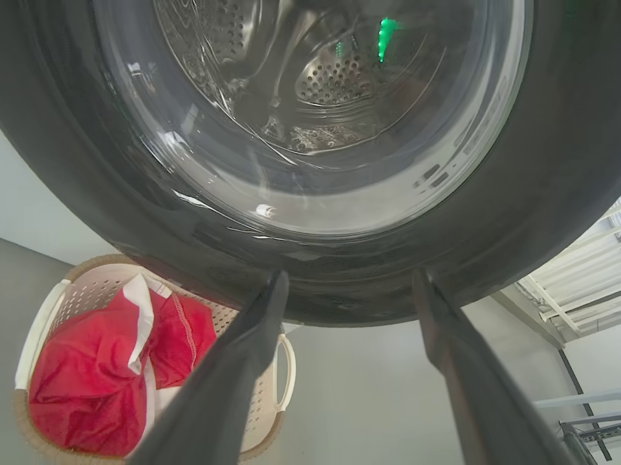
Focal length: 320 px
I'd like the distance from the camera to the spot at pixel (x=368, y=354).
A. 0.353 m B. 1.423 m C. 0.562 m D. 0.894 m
D

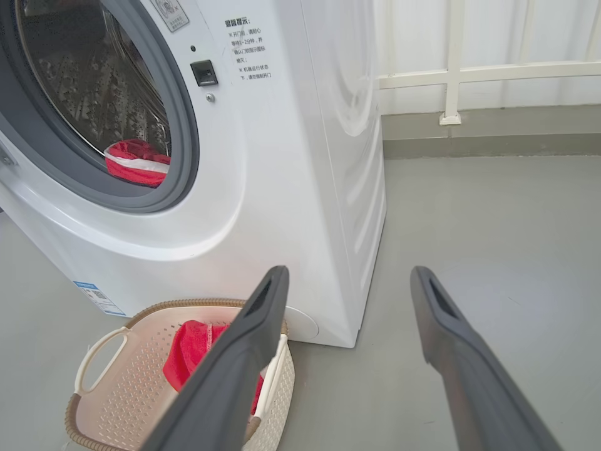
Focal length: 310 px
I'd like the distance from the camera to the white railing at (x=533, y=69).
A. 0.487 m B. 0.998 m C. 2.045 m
B

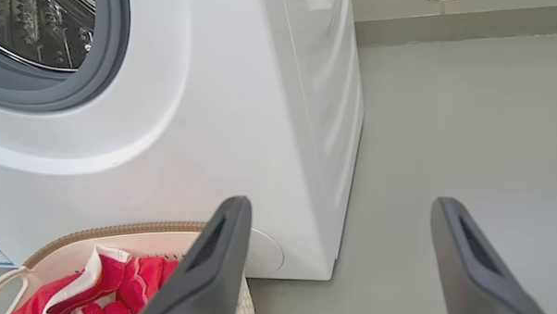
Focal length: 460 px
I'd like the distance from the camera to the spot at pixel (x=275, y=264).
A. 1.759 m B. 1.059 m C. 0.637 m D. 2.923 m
C

